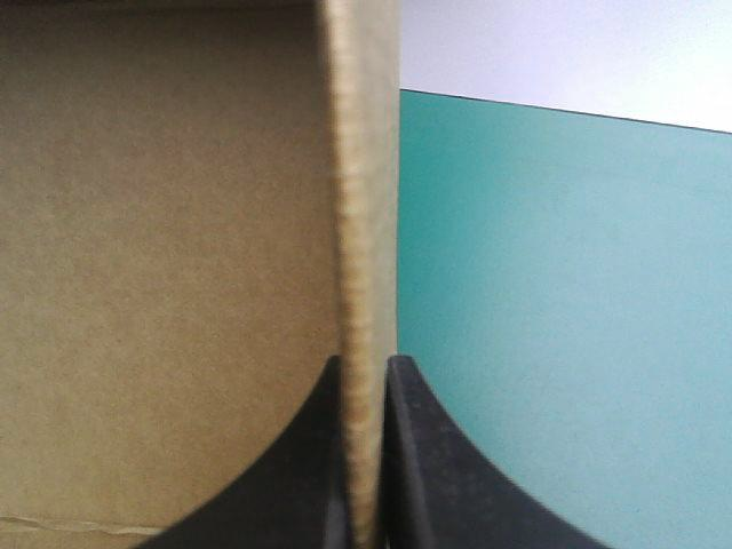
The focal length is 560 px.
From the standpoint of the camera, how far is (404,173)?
0.47m

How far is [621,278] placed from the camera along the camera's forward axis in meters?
0.38

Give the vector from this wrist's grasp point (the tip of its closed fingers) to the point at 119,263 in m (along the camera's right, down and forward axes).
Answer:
(-0.074, -0.027, 0.047)

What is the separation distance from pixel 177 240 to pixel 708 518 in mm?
307

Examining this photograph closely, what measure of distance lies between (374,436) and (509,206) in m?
0.36

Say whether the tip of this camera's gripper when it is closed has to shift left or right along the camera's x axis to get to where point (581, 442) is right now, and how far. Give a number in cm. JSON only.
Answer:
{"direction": "right", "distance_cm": 12.5}

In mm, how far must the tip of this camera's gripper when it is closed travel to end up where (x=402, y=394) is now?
25

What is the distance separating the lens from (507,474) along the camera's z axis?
1.087ft

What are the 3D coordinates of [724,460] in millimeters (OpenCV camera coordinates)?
(197, 116, 311)

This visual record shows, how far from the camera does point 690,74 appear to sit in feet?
1.50

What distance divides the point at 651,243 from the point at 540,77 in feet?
0.60

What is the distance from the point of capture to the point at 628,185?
0.42 m

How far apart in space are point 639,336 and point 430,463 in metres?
0.32

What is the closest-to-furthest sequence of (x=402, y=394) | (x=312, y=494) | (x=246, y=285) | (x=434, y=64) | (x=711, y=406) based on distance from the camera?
(x=312, y=494)
(x=402, y=394)
(x=246, y=285)
(x=711, y=406)
(x=434, y=64)

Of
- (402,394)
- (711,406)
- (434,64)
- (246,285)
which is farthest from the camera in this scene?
(434,64)

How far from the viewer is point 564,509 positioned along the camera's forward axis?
316mm

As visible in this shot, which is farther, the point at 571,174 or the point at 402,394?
the point at 571,174

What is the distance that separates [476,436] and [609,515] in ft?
0.26

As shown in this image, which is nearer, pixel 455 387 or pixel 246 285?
pixel 246 285

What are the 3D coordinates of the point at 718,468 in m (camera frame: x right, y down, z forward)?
(0.193, 0.120, 0.310)

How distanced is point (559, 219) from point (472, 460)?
14.19 inches

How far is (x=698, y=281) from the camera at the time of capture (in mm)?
367

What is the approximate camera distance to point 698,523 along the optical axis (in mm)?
299

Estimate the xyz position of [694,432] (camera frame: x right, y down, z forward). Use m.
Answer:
(0.186, 0.104, 0.321)

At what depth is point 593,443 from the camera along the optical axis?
330mm

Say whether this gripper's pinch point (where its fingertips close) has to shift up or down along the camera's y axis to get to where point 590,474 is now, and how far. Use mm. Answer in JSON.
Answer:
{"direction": "down", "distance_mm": 96}

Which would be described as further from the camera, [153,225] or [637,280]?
[637,280]
